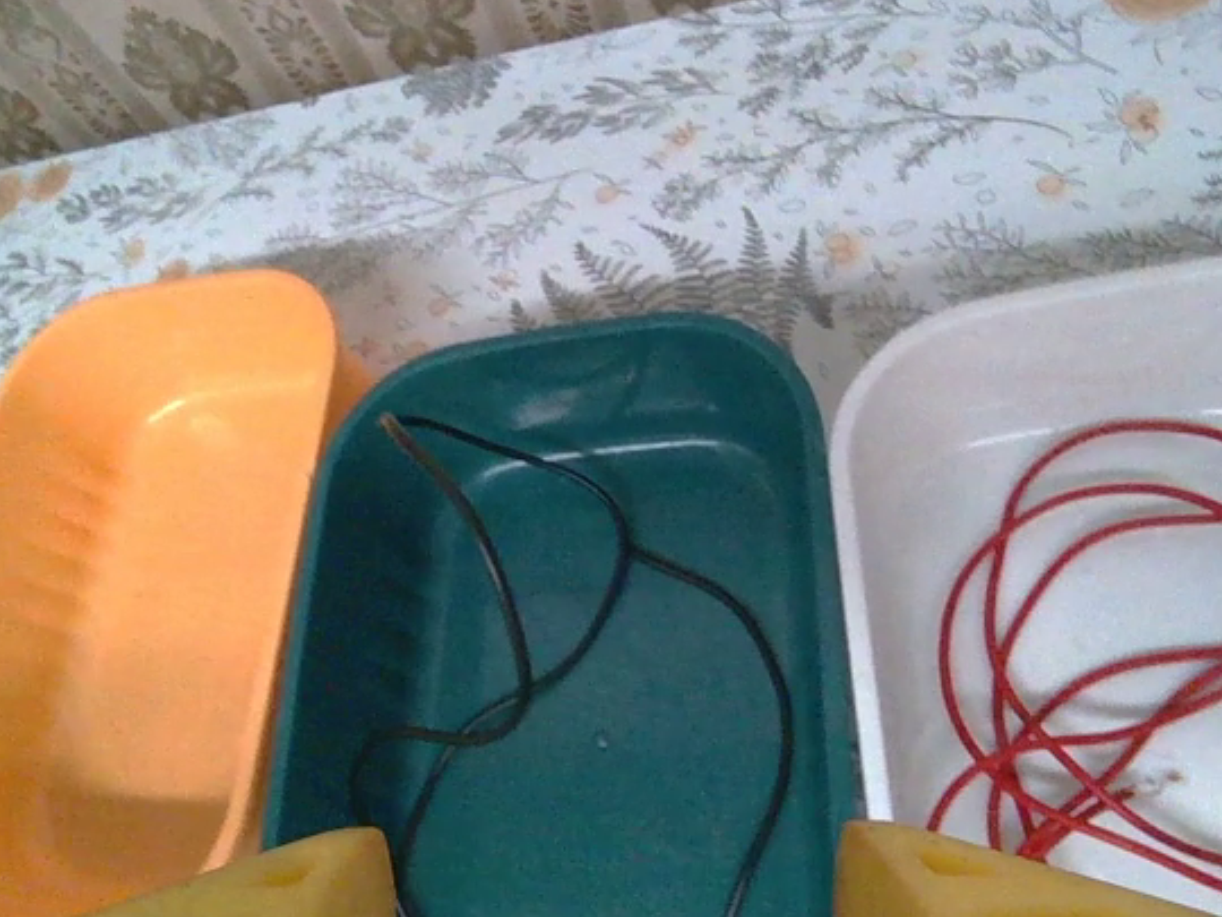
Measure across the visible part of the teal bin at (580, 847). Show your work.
True size ≈ 16.3 cm
Edges: (280, 708), (846, 695)
Size in the image = √((846 − 280)² + (708 − 695)²) = 566 px
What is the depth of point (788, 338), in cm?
33.5
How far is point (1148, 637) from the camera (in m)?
0.260
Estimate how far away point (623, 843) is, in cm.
28.3
